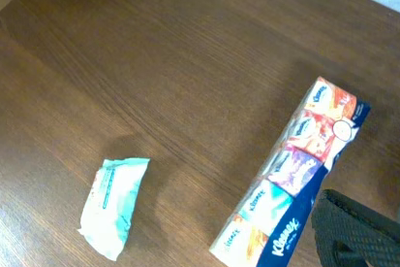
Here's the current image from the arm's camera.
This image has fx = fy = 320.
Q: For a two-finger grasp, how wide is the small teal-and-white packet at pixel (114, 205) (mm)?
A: 61
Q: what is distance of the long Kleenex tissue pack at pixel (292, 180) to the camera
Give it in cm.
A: 36.7
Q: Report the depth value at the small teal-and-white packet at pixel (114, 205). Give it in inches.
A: 15.3
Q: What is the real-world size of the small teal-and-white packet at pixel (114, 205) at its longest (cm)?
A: 11.4
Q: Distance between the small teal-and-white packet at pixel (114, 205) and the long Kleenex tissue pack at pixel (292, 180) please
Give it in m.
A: 0.215
